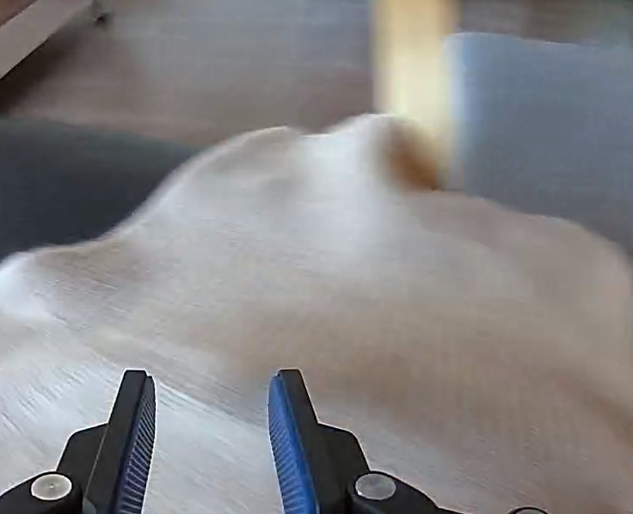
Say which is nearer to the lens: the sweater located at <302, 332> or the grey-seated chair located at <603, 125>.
The sweater.
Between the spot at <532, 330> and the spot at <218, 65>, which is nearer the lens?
The spot at <532, 330>.
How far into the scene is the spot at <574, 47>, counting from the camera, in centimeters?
51.6cm.
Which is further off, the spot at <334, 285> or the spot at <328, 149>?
The spot at <328, 149>.
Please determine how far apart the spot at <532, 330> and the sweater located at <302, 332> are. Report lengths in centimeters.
7.7cm.
